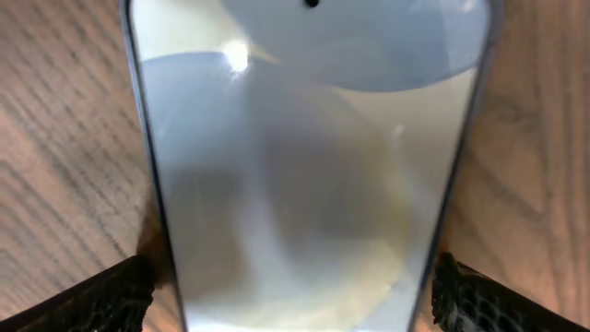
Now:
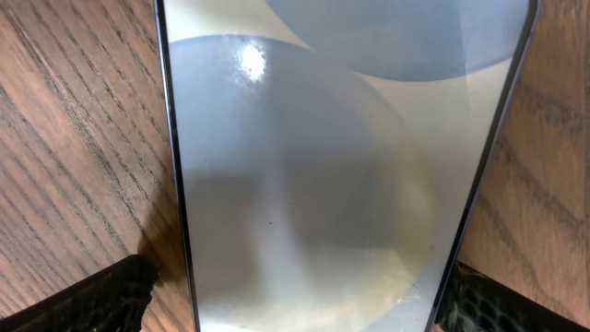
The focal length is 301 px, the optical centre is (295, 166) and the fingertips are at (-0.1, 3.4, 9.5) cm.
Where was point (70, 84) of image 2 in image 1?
[28, 106]
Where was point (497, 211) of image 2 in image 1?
[461, 210]
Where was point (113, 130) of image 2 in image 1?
[77, 149]
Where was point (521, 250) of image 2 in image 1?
[488, 245]
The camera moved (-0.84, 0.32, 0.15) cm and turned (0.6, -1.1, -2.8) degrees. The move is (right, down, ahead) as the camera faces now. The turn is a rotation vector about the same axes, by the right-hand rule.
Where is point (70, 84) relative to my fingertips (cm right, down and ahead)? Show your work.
Match in image 1: (28, 106)
Lens distortion: small
Without the rotation = (28, 106) rotated by (-0.6, 1.1, 2.8) degrees = (42, 98)
Parallax in x = 42 − 70 = -28 px
Pixels from centre = 42 − 295 = -253 px
Depth = (focal length × move right − pixels from centre × move ahead) ÷ parallax = (301 × (-0.84) − (-253) × 0.15) ÷ (-28) = (-252.84 − (-37.95)) ÷ (-28) = -214.89 ÷ (-28) = 7.7 cm
Right of the camera = (x − centre x) × depth ÷ focal length = (70 − 295) × 7.7 ÷ 301 = -5.8 cm
Down from the camera = (y − centre y) × depth ÷ focal length = (84 − 166) × 7.7 ÷ 301 = -2.1 cm
From the fingertips = (right, down, depth) − fingertips = (-5.8, -2.1, 7.7) − (-0.1, 3.4, 9.5) = (-5.7, -5.5, -1.8) cm
Between the fingers? no
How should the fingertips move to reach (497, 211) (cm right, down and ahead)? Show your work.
Match in image 1: (461, 210)
Lens distortion: small
Without the rotation = (461, 210) rotated by (-0.6, 1.1, 2.8) degrees = (466, 222)
Parallax in x = 466 − 497 = -31 px
Pixels from centre = 466 − 295 = 171 px
Depth = (focal length × move right − pixels from centre × move ahead) ÷ parallax = (301 × (-0.84) − 171 × 0.15) ÷ (-31) = (-252.84 − 25.65) ÷ (-31) = -278.49 ÷ (-31) = 9.0 cm
Right of the camera = (x − centre x) × depth ÷ focal length = (497 − 295) × 9.0 ÷ 301 = 6.0 cm
Down from the camera = (y − centre y) × depth ÷ focal length = (211 − 166) × 9.0 ÷ 301 = 1.3 cm
From the fingertips = (right, down, depth) − fingertips = (6.0, 1.3, 9.0) − (-0.1, 3.4, 9.5) = (6.1, -2.1, -0.5) cm
Between the fingers? no
